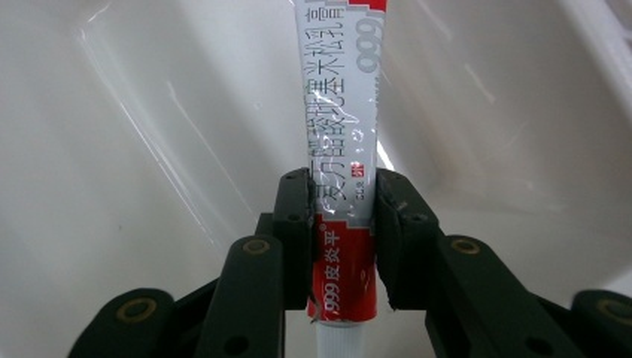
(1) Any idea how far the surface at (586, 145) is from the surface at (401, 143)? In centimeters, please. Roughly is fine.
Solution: 11
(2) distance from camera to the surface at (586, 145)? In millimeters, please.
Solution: 195
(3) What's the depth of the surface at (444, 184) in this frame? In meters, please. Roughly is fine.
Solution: 0.20
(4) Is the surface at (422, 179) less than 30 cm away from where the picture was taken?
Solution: Yes
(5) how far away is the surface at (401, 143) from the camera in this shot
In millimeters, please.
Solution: 201
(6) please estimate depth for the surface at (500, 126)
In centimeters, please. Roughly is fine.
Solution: 20
